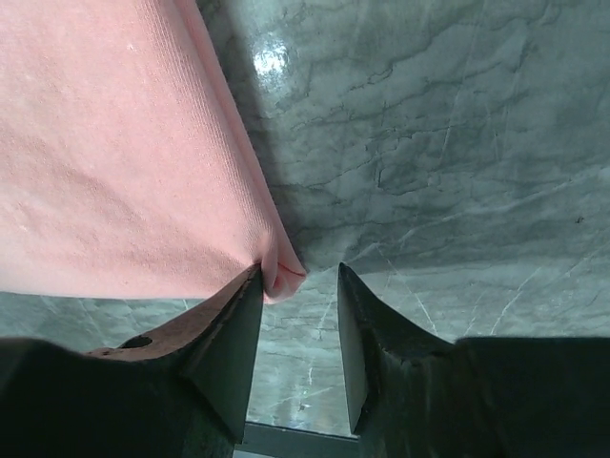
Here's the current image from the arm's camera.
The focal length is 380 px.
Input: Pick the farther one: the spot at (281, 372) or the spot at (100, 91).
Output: the spot at (281, 372)
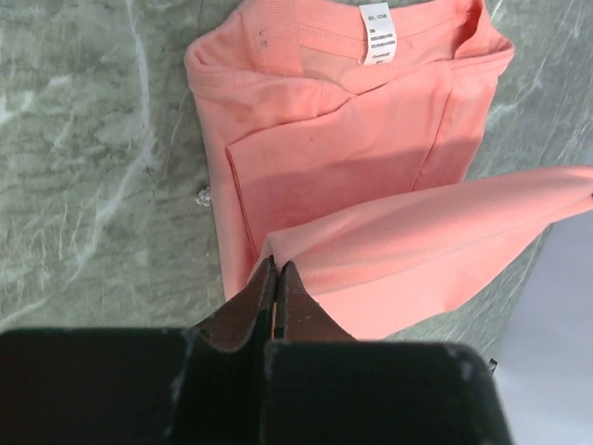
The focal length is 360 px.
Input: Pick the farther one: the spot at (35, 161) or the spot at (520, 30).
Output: the spot at (520, 30)
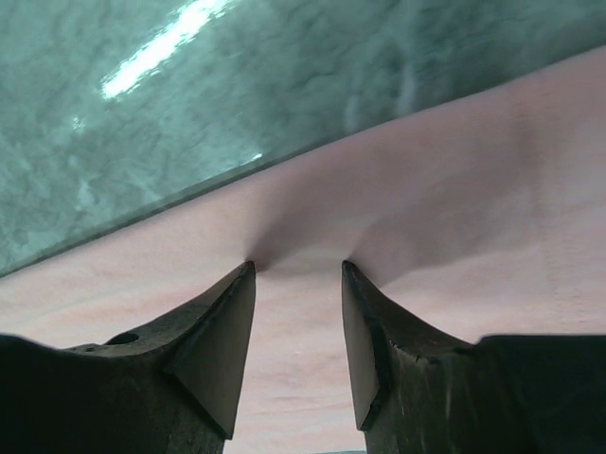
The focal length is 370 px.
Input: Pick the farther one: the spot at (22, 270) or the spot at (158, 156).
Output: the spot at (22, 270)
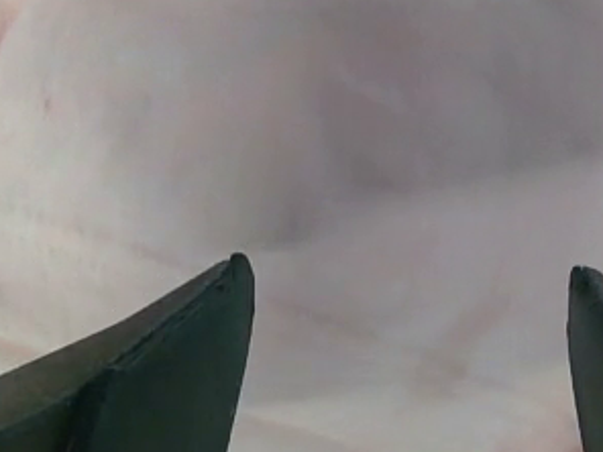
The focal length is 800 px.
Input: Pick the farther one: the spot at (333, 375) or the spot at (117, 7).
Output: the spot at (333, 375)
